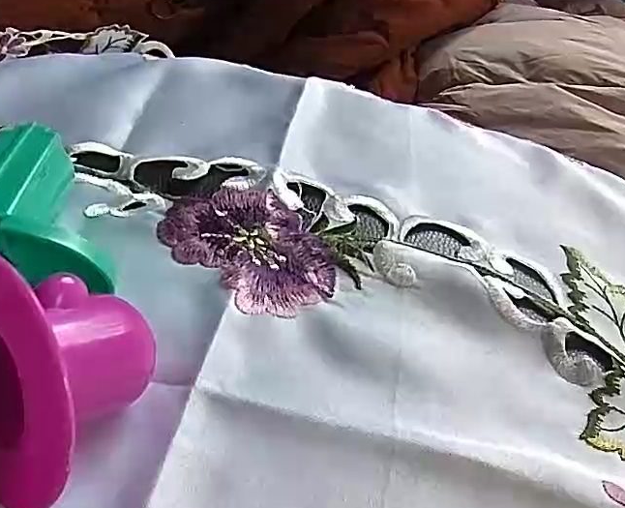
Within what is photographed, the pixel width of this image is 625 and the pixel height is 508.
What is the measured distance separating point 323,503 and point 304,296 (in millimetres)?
66

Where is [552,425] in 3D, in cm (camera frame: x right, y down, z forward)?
(7.2, 4.3, 15.9)

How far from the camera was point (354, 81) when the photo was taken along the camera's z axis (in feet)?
1.529

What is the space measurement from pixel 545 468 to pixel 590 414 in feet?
0.101

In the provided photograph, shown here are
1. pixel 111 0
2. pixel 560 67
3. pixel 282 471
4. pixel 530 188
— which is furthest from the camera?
pixel 111 0

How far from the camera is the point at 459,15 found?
0.499 m

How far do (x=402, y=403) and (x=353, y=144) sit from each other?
5.07 inches

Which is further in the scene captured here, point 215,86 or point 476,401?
point 215,86

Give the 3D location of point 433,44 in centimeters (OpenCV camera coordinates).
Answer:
(11.1, -18.5, 49.0)

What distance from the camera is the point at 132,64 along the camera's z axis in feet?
0.956

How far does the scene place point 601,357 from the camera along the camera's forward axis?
18.7cm

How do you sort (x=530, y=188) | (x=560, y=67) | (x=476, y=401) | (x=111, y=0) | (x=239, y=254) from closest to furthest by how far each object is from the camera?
1. (x=476, y=401)
2. (x=239, y=254)
3. (x=530, y=188)
4. (x=560, y=67)
5. (x=111, y=0)

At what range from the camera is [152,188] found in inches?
8.07

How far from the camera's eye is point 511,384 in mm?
167

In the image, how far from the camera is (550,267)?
0.217 metres

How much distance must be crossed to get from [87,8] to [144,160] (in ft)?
1.085

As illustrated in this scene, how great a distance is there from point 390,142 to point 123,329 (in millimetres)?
171

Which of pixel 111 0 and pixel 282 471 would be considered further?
pixel 111 0

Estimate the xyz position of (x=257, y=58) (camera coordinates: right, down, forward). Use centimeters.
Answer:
(-3.6, -16.7, 48.7)

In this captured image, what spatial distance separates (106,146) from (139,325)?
12.0cm

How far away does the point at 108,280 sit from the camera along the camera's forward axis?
0.141 m

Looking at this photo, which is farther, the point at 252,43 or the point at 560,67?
the point at 252,43

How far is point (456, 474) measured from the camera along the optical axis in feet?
0.459
